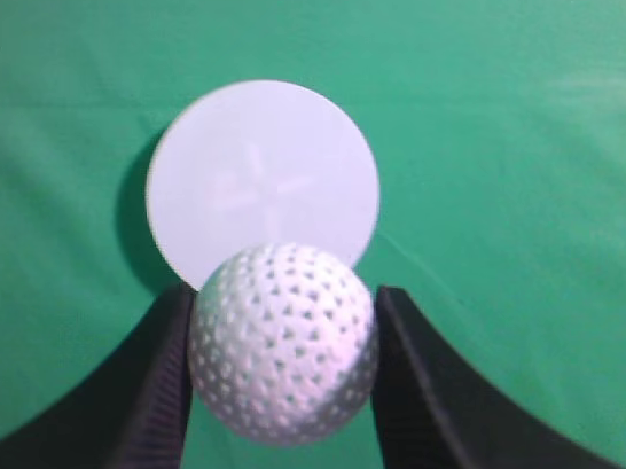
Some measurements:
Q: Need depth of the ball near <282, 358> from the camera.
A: Roughly 9.8 cm.
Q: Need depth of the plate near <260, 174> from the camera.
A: Roughly 29.5 cm.
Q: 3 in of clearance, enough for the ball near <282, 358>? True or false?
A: True.
